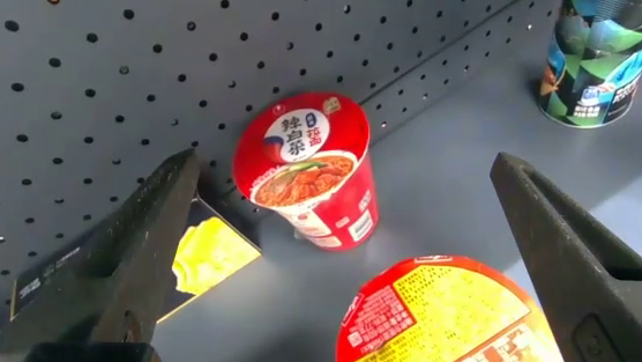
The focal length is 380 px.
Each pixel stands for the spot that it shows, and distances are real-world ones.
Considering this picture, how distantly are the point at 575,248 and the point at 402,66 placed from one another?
27.7cm

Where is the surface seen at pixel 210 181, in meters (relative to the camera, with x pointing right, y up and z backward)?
(-0.092, 0.000, -0.319)

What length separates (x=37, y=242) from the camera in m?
0.277

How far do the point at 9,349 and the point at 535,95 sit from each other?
1.311 feet

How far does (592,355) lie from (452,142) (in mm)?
292

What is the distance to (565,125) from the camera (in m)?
0.329

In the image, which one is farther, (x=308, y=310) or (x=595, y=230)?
(x=308, y=310)

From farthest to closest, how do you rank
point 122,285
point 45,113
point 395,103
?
1. point 395,103
2. point 45,113
3. point 122,285

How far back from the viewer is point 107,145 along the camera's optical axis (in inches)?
10.17

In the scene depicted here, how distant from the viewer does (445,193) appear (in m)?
0.328

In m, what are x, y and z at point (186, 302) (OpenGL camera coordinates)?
(-0.123, -0.110, -0.346)

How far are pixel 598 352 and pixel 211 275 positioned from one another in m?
0.306

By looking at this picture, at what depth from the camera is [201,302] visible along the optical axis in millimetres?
344

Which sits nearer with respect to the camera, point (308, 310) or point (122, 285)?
point (122, 285)

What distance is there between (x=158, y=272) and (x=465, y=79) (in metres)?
0.365

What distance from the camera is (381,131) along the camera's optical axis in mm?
377

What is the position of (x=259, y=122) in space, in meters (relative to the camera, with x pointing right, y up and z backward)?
(-0.047, 0.045, -0.292)

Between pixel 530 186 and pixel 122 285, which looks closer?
pixel 122 285

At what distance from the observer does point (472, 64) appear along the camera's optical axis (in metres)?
0.375

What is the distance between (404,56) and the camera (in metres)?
0.331

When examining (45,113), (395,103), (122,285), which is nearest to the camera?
(122,285)

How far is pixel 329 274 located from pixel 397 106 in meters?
0.168

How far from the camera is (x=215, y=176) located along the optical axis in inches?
12.56
